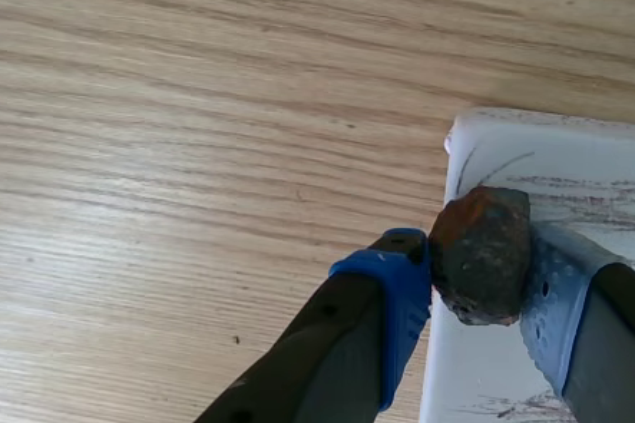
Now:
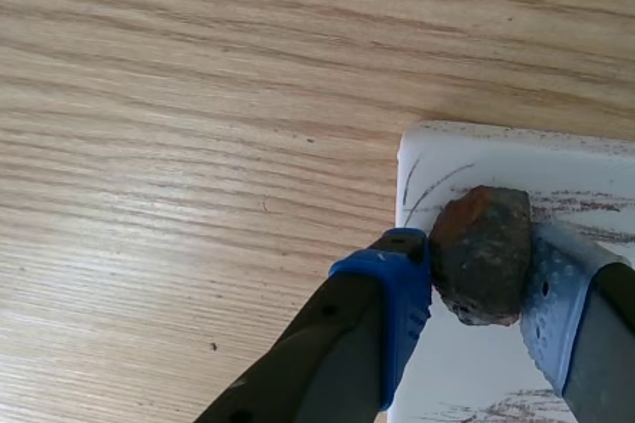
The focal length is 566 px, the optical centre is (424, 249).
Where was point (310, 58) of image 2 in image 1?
[356, 39]
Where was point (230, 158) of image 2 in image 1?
[263, 144]
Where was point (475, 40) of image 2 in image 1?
[532, 24]
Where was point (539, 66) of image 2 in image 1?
[597, 52]
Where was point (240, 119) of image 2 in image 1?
[276, 103]
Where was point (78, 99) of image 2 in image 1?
[99, 80]
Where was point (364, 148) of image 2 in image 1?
[409, 134]
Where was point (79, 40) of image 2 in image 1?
[104, 16]
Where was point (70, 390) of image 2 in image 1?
[79, 386]
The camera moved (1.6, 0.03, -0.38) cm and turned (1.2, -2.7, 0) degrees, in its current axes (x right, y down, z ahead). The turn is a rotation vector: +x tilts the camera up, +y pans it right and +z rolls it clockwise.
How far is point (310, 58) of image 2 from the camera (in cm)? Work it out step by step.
Same point in image 1: (356, 39)
Lens distortion: small
With the camera's turn undone = (356, 39) rotated by (-1.2, 2.7, 0) degrees = (383, 53)
Disparity in x = 383 - 310 = 73 px
Pixels from centre = 383 - 424 = -41 px
Depth = (focal length · move right - pixels from centre · move ahead) / disparity = (566 · 1.6 - (-41) · (-0.38)) / 73 = (905.6 - 15.58) / 73 = 890.02 / 73 = 12.2 cm
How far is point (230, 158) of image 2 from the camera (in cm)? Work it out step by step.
Same point in image 1: (263, 144)
Lens distortion: small
With the camera's turn undone = (263, 144) rotated by (-1.2, 2.7, 0) degrees = (292, 157)
Disparity in x = 292 - 230 = 62 px
Pixels from centre = 292 - 424 = -132 px
Depth = (focal length · move right - pixels from centre · move ahead) / disparity = (566 · 1.6 - (-132) · (-0.38)) / 62 = (905.6 - 50.16) / 62 = 855.44 / 62 = 13.8 cm
